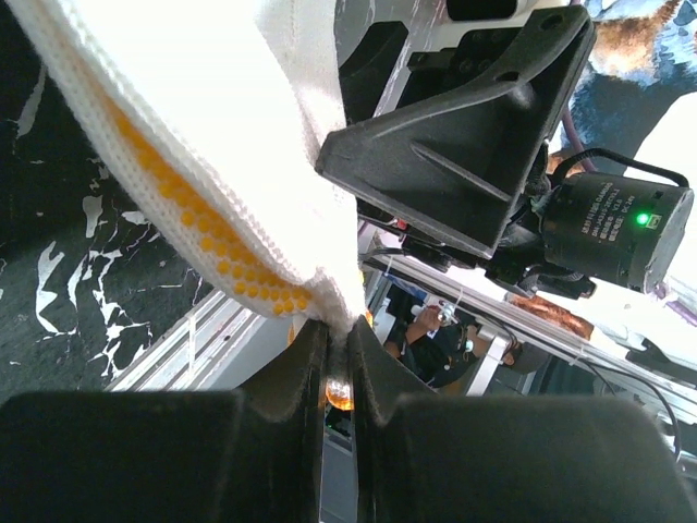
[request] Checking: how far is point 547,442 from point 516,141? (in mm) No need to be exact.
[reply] 159 millimeters
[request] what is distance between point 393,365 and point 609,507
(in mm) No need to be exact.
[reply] 67 millimeters
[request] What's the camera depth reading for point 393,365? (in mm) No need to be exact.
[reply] 95 millimeters
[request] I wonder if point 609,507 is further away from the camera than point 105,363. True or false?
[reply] false
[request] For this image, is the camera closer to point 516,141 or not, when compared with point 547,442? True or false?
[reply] false
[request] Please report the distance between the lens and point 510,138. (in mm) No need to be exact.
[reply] 168 millimeters
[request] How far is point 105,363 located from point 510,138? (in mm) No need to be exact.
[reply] 183 millimeters
